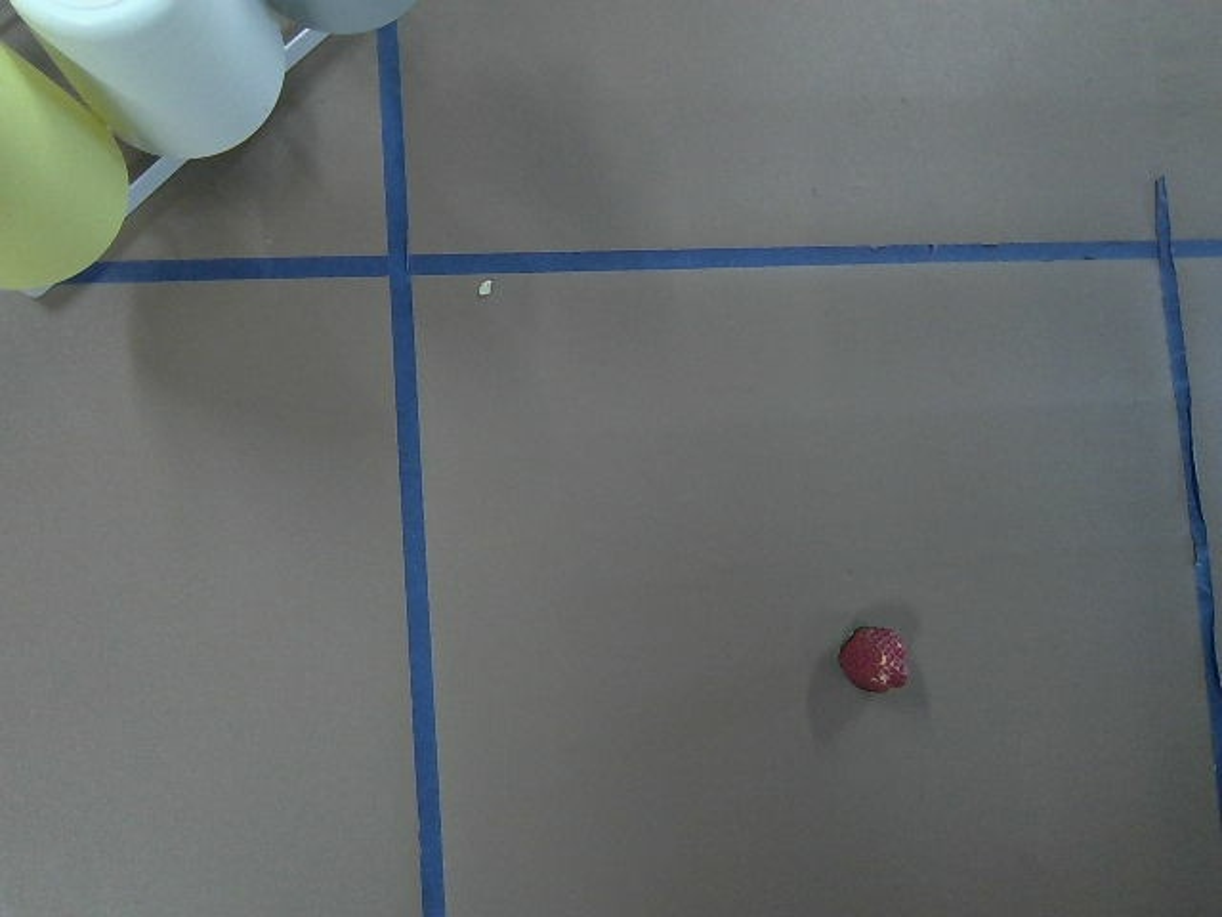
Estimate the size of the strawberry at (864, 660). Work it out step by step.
Actual size ≈ 3.0 cm
Endpoints: (839, 660), (905, 660)
Size in the image = 905 − 839 = 66 px
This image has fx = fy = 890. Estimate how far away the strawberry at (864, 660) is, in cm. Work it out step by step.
Depth = focal length × actual size / size in the image = 890 × 3.0 / 66 = 40.5 cm
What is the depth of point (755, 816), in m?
0.418
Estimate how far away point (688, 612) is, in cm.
42.1
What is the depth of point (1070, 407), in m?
0.459
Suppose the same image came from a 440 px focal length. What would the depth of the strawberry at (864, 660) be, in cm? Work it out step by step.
Depth = focal length × actual size / size in the image = 440 × 3.0 / 66 = 20.0 cm
